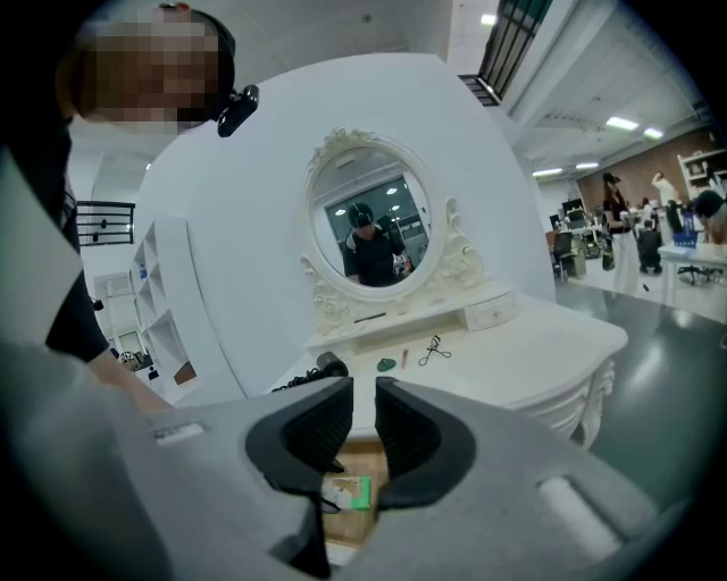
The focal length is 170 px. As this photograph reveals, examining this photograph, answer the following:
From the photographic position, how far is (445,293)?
0.57m

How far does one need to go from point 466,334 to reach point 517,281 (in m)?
0.32

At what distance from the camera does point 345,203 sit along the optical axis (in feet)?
2.10

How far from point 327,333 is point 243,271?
22.65 inches

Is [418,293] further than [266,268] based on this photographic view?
No

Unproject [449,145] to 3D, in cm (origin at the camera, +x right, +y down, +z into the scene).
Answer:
(32.4, -55.2, 49.8)

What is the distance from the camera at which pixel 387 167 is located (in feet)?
1.87

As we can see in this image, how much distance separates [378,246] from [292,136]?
27.10 inches

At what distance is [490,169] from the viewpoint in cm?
48.6

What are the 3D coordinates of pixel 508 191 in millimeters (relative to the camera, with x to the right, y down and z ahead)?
(550, -380, 485)

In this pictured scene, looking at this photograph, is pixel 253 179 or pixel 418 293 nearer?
pixel 418 293

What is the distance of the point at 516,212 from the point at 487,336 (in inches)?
19.44

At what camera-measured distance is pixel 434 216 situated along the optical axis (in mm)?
555

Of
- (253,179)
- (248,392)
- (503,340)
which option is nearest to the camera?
(503,340)

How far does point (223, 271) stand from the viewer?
838mm

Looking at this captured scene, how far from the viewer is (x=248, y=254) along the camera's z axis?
766mm

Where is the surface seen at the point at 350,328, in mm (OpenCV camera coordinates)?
(-51, 140, 614)

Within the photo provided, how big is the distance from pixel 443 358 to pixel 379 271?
0.38 meters

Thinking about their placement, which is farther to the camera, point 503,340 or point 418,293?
point 418,293

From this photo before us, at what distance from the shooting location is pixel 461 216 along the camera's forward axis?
1.724 ft

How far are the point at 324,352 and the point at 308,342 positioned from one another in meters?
0.10

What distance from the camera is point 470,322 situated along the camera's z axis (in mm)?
451

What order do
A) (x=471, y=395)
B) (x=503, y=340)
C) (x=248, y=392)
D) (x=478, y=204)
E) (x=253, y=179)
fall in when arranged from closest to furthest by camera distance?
1. (x=471, y=395)
2. (x=503, y=340)
3. (x=478, y=204)
4. (x=253, y=179)
5. (x=248, y=392)
